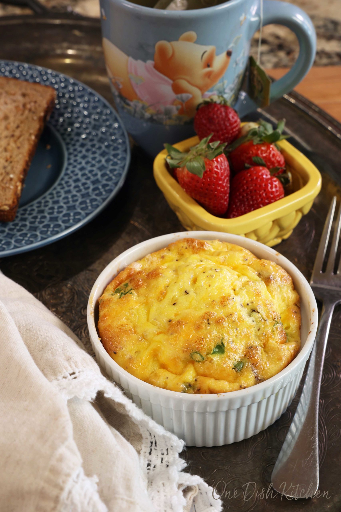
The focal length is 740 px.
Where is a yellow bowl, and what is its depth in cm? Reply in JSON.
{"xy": [256, 219], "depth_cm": 37.6}
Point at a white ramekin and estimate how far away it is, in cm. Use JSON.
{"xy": [212, 407], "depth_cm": 31.3}
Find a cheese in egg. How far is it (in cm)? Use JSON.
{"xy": [201, 318], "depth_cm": 32.7}
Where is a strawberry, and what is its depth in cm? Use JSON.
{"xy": [203, 174], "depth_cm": 37.4}
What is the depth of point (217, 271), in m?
0.34
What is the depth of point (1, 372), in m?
0.31
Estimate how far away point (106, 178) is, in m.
0.43
